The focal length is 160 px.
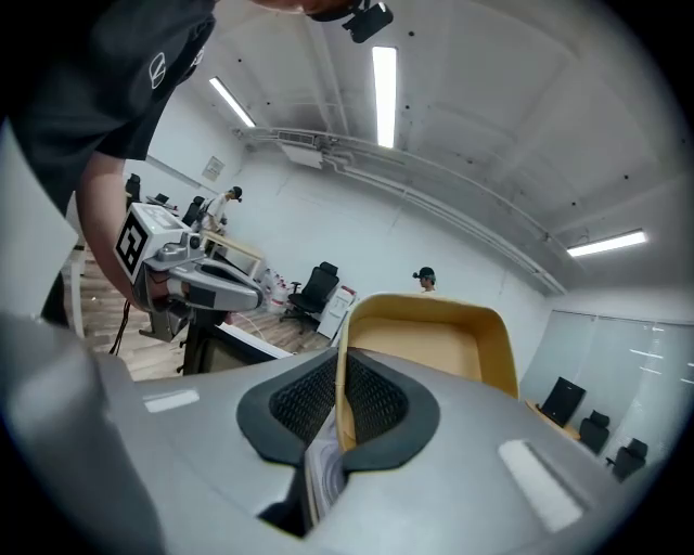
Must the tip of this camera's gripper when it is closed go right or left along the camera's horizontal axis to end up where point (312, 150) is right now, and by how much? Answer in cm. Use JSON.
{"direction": "left", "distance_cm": 62.4}

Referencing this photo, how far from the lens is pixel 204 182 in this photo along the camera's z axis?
10.484 feet

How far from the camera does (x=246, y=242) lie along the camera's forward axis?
3549 millimetres

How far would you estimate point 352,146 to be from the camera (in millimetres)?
2516

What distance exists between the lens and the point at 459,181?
2.388m

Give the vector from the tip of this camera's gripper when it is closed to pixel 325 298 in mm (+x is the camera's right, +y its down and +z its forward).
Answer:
(-356, 405, 2742)

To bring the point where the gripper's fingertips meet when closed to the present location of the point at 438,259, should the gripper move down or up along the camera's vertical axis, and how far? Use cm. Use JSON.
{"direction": "up", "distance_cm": 29.4}

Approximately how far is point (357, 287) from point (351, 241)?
89.7cm

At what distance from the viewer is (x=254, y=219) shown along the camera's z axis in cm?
358.5

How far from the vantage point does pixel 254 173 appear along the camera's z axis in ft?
12.404

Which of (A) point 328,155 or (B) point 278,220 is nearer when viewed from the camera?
(A) point 328,155

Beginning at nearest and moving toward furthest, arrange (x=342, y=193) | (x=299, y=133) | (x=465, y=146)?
(x=465, y=146)
(x=299, y=133)
(x=342, y=193)

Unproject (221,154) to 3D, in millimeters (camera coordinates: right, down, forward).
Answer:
(-3376, -3211, 3201)

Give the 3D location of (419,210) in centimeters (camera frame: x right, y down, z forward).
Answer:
(140.3, -119.8, 289.6)

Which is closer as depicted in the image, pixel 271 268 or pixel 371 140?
pixel 371 140

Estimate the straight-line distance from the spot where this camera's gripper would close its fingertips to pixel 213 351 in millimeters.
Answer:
367

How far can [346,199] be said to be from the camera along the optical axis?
319.8 centimetres

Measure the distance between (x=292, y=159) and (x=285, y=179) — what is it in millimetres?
527

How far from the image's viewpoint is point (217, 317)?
0.190 meters

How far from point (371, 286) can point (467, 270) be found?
184.9 centimetres

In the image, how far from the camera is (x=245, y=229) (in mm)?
3602

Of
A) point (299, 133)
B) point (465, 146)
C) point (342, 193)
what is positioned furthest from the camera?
point (342, 193)

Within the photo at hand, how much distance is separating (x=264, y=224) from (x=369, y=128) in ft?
9.824

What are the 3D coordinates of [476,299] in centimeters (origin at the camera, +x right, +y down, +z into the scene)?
(240.7, 50.0, 253.9)

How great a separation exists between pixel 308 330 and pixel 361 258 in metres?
1.604

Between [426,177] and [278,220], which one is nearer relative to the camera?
[426,177]

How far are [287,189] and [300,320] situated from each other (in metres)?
2.965
